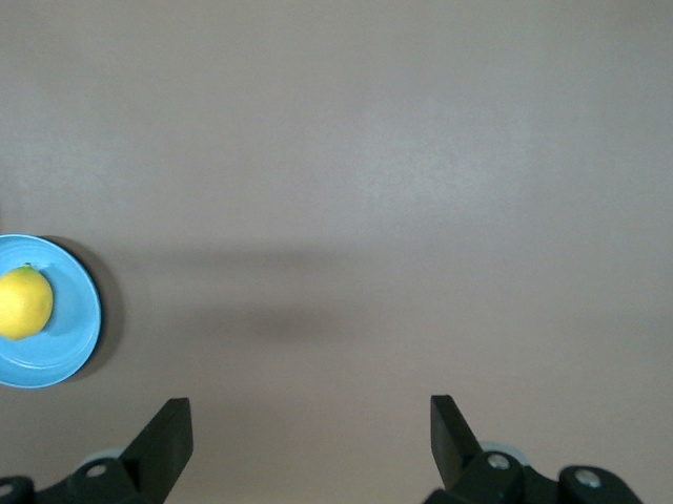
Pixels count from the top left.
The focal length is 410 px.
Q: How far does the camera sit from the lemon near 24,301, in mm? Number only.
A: 474
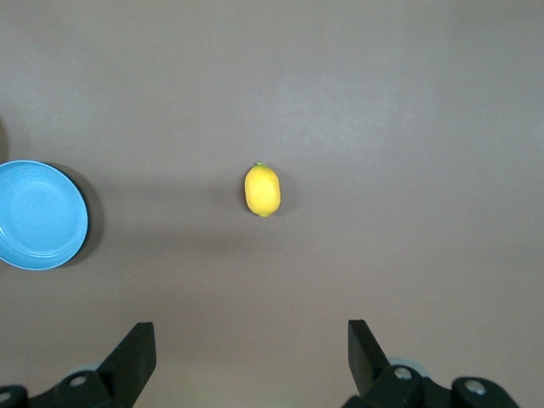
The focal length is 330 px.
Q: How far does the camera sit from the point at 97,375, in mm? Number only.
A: 109
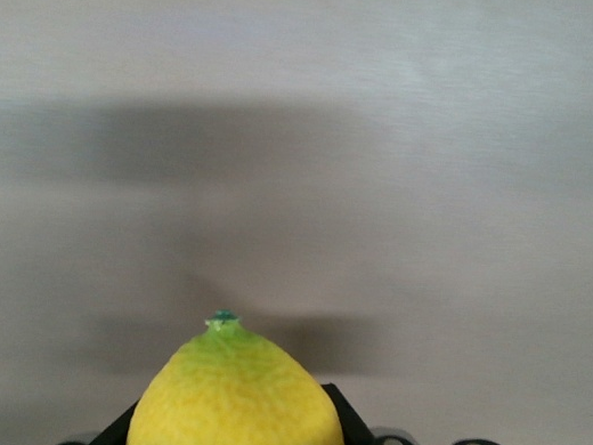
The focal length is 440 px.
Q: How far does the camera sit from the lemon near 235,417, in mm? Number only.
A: 96
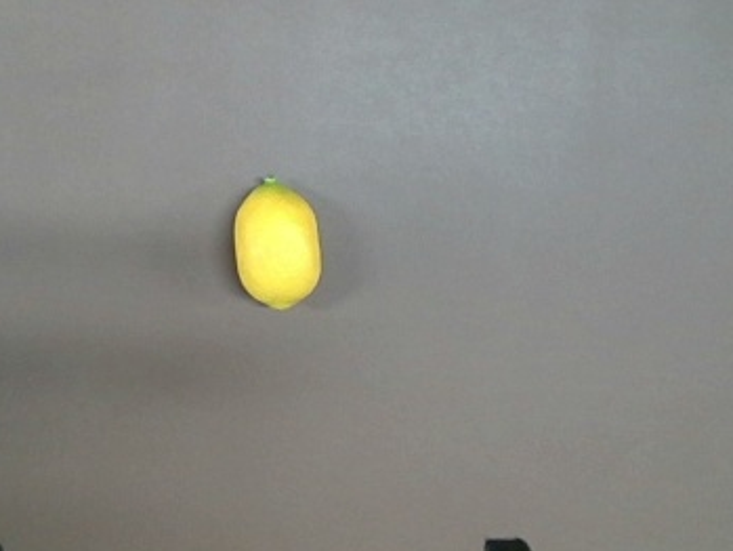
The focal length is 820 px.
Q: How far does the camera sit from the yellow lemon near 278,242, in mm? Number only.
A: 547
